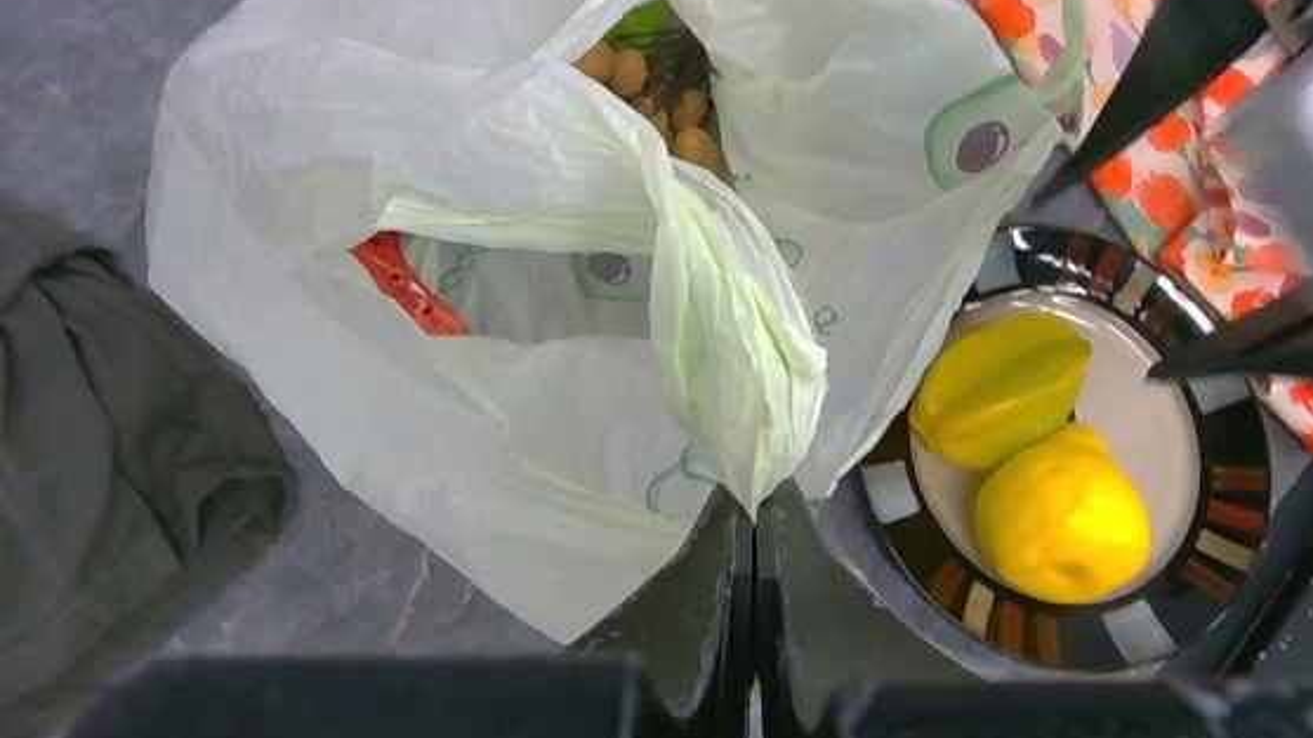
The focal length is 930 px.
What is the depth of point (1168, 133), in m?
0.530
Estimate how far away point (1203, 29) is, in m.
0.204
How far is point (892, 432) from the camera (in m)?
0.437
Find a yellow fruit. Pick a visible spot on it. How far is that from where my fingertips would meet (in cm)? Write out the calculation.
Where the fingertips would meet: at (757, 496), depth: about 14.9 cm
Yellow fruit: at (1003, 387), depth: about 41.4 cm
Ahead = object depth - fingertip depth = 41.4 - 14.9 = 26.5 cm
Right of the fingertips: about 10.7 cm
Down from the fingertips: about -1.5 cm
Straight-line distance = sqrt(ahead^2 + right^2 + down^2) = sqrt(26.5^2 + 10.7^2 + (-1.5)^2) = 28.6 cm
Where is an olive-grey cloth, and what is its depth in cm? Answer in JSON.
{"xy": [144, 465], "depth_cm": 36.3}
